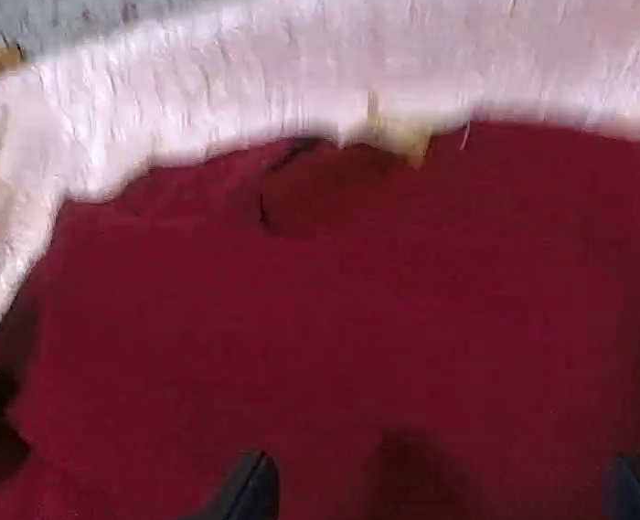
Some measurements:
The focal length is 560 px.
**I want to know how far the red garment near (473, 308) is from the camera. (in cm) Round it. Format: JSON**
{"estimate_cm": 17}

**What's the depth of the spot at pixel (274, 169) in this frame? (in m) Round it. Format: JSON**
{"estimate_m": 0.28}

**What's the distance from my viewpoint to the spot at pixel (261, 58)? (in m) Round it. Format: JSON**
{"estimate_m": 0.34}

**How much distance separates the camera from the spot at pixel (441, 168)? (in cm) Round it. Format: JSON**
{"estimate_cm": 24}

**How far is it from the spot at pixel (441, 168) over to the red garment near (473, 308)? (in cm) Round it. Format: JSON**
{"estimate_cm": 9}

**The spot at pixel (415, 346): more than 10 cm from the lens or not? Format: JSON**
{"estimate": true}

